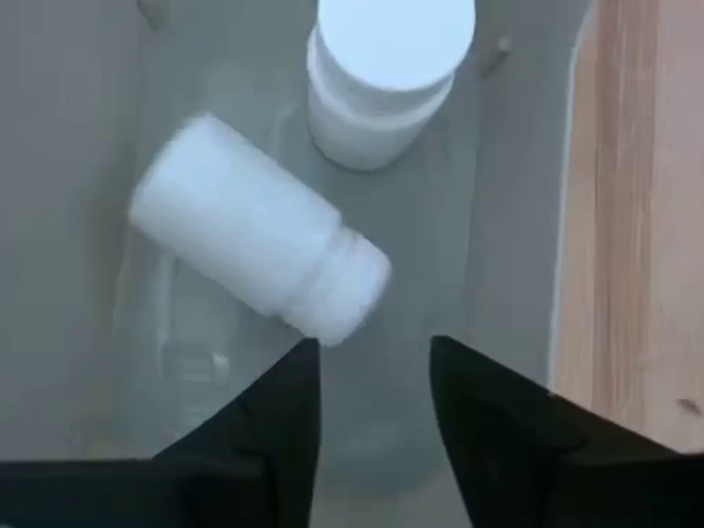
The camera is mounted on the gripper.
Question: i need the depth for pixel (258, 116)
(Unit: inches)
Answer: 6.9 in.

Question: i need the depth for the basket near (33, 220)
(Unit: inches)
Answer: 4.1 in.

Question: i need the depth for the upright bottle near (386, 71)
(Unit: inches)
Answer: 4.1 in.

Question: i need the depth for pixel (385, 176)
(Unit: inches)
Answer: 7.1 in.

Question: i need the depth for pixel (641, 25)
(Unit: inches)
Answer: 7.8 in.

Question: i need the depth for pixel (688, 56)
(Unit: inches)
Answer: 7.9 in.

